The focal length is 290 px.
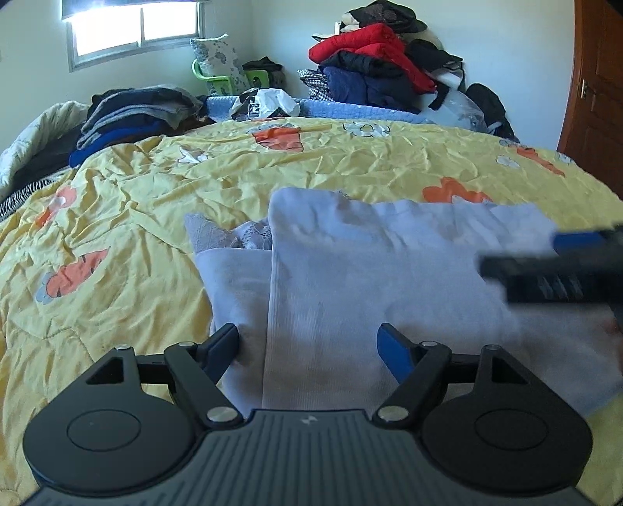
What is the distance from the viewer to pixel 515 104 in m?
1.341

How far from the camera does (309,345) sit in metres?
0.158

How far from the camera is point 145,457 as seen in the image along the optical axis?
0.132 ft

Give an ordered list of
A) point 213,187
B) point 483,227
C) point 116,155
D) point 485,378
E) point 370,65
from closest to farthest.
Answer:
point 485,378 → point 483,227 → point 213,187 → point 116,155 → point 370,65

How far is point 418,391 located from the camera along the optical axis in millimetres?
67

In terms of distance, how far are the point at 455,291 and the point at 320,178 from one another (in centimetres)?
21.2

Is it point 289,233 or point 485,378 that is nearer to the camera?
point 485,378

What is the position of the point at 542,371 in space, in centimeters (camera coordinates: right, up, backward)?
(14.7, -7.1, -12.8)

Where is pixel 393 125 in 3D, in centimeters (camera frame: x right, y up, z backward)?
(18.3, 28.6, -56.0)

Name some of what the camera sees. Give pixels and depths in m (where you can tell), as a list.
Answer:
- brown door (599, 97)
- pillow (222, 66): 1.602 m
- small pale lilac garment (389, 268): 0.209 m
- yellow bedspread (194, 175): 0.351 m

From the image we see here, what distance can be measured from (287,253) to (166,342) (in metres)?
0.106

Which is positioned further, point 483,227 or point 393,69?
point 393,69

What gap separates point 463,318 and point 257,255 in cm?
14.8

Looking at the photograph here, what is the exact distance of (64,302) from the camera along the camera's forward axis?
18.2cm

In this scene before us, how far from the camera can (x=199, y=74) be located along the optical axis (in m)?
1.550

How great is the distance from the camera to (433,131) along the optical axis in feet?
1.771

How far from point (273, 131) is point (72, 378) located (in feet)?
1.576

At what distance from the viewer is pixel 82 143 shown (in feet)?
1.530
